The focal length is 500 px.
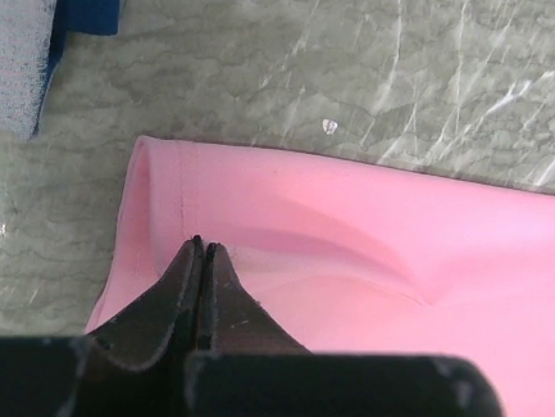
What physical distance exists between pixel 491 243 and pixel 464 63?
0.304 ft

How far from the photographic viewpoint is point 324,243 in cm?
22.8

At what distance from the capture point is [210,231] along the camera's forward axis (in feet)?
0.668

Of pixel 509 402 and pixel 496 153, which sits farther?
pixel 509 402

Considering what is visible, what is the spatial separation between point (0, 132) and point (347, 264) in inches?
6.18

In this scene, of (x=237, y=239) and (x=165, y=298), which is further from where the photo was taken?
(x=237, y=239)

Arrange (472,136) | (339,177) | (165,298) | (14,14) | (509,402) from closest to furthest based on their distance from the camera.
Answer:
1. (165,298)
2. (14,14)
3. (339,177)
4. (472,136)
5. (509,402)

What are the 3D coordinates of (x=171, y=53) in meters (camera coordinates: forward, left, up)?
(0.178, 0.039, 0.056)

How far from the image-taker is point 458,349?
0.956ft

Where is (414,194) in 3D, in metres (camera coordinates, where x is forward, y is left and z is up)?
(0.241, -0.063, 0.007)

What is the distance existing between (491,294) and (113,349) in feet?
0.830

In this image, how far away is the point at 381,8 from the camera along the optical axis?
8.09 inches

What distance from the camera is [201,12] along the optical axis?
17.7cm

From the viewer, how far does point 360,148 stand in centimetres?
22.4

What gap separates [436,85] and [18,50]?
0.569 ft

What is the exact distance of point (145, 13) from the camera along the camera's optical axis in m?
0.170

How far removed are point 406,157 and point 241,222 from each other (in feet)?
0.275

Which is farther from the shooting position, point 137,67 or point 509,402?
point 509,402

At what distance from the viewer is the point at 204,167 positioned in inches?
7.69

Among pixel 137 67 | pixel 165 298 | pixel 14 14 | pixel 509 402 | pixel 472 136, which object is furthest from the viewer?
pixel 509 402

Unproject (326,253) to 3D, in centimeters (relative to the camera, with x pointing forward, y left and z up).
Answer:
(23.1, -2.1, -2.0)

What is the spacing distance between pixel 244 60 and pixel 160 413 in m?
0.158

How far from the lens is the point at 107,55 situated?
0.554 ft
